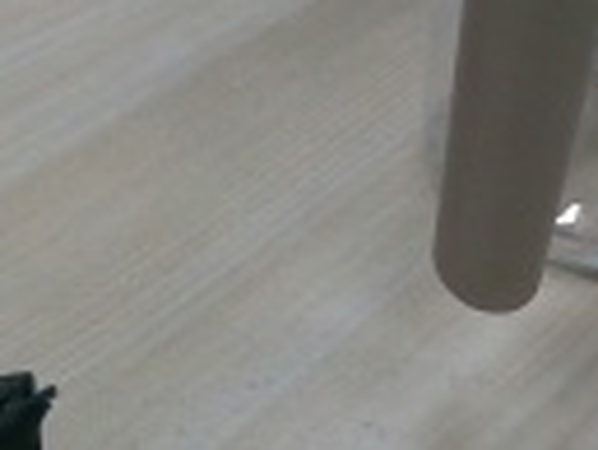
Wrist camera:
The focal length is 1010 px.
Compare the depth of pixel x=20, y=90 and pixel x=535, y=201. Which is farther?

Pixel x=20, y=90

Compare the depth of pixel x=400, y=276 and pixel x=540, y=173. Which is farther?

Pixel x=400, y=276

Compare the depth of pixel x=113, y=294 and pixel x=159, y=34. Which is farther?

Pixel x=159, y=34

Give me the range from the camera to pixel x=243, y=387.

174 mm

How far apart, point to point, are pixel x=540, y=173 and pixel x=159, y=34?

140 mm

